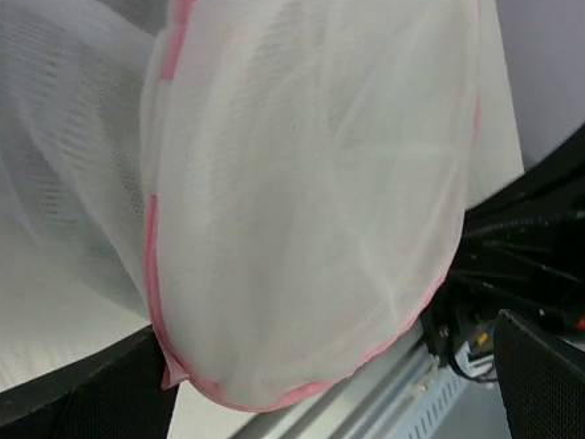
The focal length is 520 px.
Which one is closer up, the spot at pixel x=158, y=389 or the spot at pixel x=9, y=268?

The spot at pixel x=158, y=389

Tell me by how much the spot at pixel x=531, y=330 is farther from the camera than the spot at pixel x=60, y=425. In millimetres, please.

About 40 millimetres

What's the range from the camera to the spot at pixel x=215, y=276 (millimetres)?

About 126 millimetres

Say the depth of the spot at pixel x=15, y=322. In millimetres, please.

About 217 millimetres

